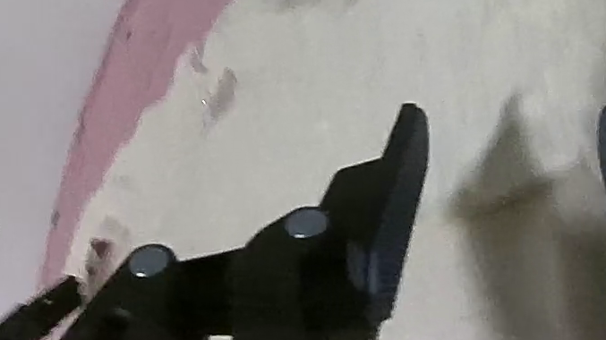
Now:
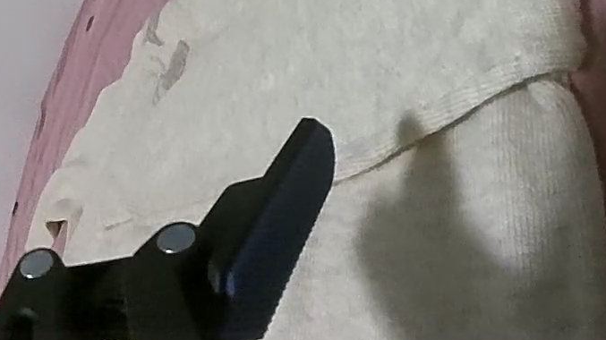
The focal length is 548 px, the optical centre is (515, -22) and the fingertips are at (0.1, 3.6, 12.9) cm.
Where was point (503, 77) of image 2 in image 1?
[566, 158]
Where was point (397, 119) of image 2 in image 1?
[458, 182]
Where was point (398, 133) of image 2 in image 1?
[461, 192]
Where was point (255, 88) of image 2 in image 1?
[308, 129]
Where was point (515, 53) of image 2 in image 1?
[576, 135]
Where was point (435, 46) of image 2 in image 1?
[495, 112]
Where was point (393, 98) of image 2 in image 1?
[453, 158]
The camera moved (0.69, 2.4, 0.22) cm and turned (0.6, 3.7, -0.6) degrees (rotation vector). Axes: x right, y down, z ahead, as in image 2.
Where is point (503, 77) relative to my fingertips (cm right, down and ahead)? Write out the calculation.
In image 1: (566, 158)
Lens distortion: small
Without the rotation = (566, 158) rotated by (-0.6, -3.7, 0.6) degrees = (529, 164)
Parallax in y = 164 - 77 = 87 px
Pixels from centre = 164 - (-22) = 186 px
Depth = (focal length * move down - pixels from centre * move ahead) / parallax = (548 * 2.4 - 186 * 0.22) / 87 = (1315.2 - 40.92) / 87 = 1274.28 / 87 = 14.6 cm
Right of the camera = (x - centre x) * depth / focal length = (503 - 515) * 14.6 / 548 = -0.3 cm
Down from the camera = (y - centre y) * depth / focal length = (77 - (-22)) * 14.6 / 548 = 2.6 cm
Offset = (right, down, depth) - fingertips = (-0.3, 2.6, 14.6) - (0.1, 3.6, 12.9) = (-0.4, -1.0, 1.7) cm
Is that point where the fingertips would close? no
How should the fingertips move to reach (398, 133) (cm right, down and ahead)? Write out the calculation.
In image 1: (461, 192)
Lens distortion: too large to triangulate
Estimated depth ≈ 15.9 cm
Right of the camera ≈ -3.5 cm
Down from the camera ≈ 4.7 cm
Offset = (right, down, depth) - fingertips = (-3.5, 4.7, 15.9) - (0.1, 3.6, 12.9) = (-3.6, 1.1, 3.0) cm
Is that point where the fingertips would close? no
